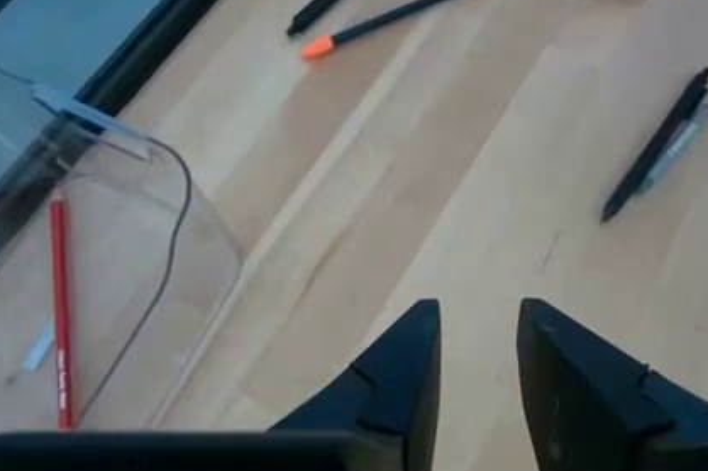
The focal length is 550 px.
How big is the sideways gap from the hand to the red pencil at <58, 309>, and which way, in cm?

24.5 centimetres to the left or so.

How much more forward travel do the fingers need to be level with the red pencil at <58, 309>, in cm?

That'd be 21.0 centimetres.

